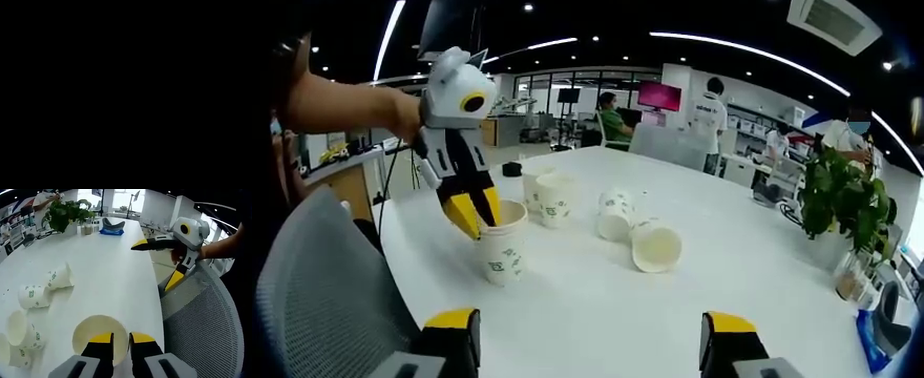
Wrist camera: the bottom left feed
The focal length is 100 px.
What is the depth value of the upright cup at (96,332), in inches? About 4.4 inches
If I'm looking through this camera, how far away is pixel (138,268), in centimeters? About 38.7 centimeters
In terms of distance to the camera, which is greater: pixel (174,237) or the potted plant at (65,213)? The potted plant at (65,213)
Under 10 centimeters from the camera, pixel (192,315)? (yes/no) No
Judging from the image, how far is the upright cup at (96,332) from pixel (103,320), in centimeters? About 2.0 centimeters
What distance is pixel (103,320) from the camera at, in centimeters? About 11.4 centimeters
